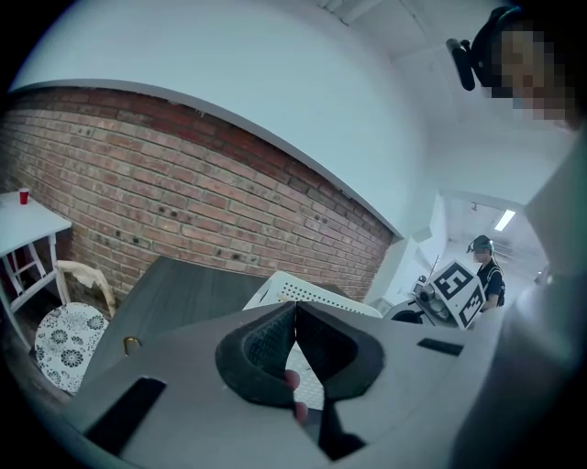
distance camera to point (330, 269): 104 centimeters
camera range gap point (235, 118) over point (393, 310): 22 centimeters
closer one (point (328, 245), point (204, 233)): point (204, 233)
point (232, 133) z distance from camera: 52 centimeters
